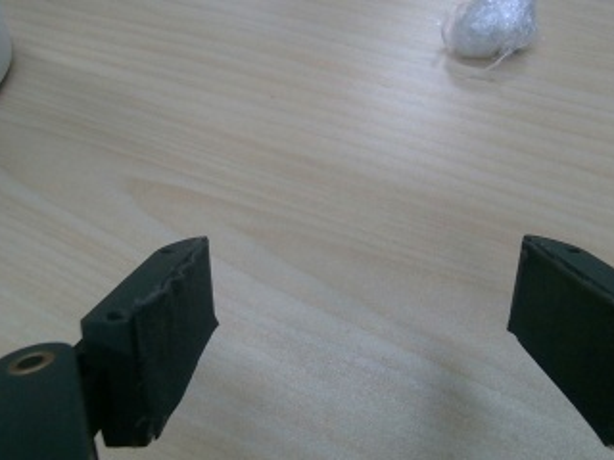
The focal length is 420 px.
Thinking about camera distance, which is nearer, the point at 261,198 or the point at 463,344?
the point at 463,344

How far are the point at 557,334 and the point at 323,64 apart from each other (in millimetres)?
160

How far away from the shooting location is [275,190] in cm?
15.8

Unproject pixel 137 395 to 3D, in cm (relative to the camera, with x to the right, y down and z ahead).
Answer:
(-2.6, 2.6, 6.5)

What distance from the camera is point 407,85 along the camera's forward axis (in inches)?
7.46

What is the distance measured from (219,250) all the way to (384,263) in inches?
2.23

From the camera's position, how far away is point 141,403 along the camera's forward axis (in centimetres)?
6.6

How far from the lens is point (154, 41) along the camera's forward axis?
209 mm

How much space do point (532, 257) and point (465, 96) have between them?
0.121m

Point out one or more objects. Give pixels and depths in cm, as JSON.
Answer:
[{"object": "white wad", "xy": [492, 29], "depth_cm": 18.9}]

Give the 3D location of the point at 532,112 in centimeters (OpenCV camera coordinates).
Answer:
(10.0, -5.2, 18.0)

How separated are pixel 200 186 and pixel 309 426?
9.3 centimetres

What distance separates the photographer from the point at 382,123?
17.6cm

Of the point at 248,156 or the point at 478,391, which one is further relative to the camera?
the point at 248,156

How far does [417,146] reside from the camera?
0.169 m

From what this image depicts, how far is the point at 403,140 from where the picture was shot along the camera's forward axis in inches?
6.72

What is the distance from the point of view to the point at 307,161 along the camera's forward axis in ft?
0.542

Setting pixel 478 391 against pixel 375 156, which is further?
pixel 375 156
